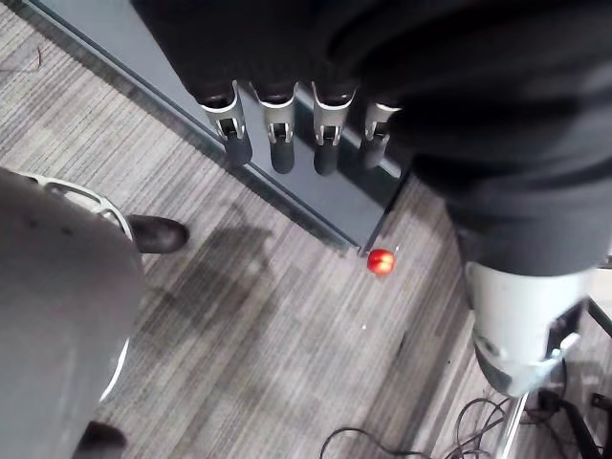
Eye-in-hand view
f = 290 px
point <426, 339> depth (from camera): 73.9 centimeters.
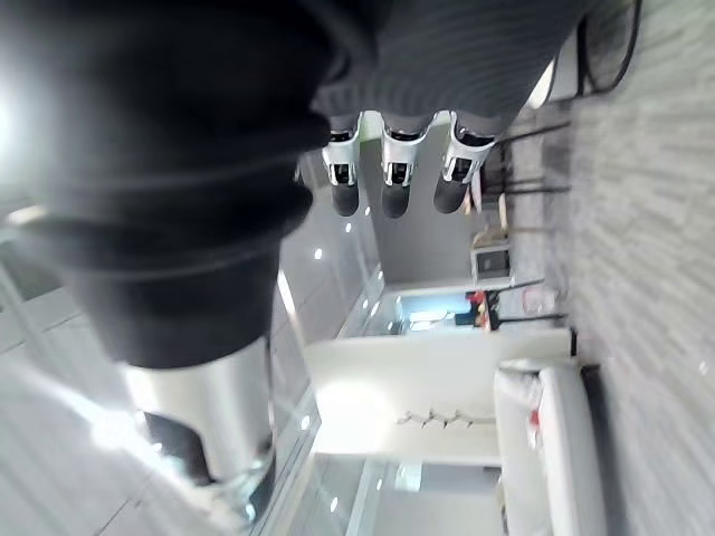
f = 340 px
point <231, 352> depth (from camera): 7.5 centimeters.
